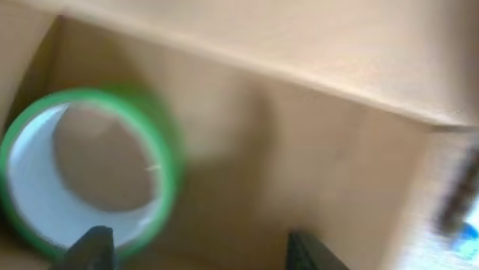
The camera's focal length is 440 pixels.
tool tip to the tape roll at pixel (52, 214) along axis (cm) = 12
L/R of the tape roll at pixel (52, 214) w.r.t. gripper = left
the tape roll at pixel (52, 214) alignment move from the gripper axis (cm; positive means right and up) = [-9, -10]
